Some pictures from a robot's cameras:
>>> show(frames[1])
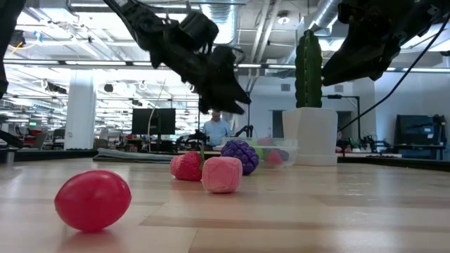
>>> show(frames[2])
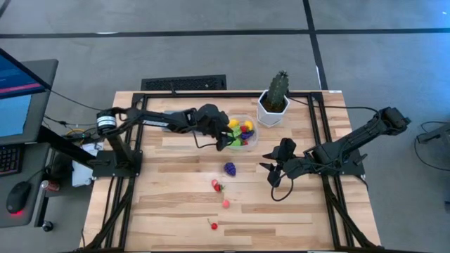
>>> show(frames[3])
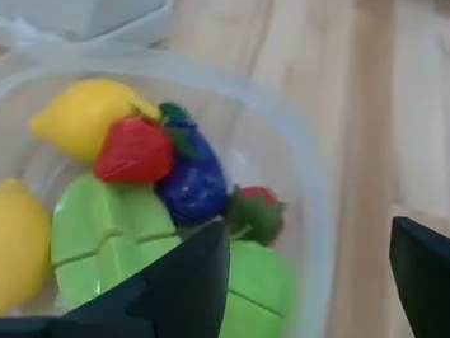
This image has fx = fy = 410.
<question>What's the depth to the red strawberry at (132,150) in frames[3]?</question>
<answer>17.1 centimetres</answer>
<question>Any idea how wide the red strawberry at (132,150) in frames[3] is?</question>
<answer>3.0 centimetres</answer>
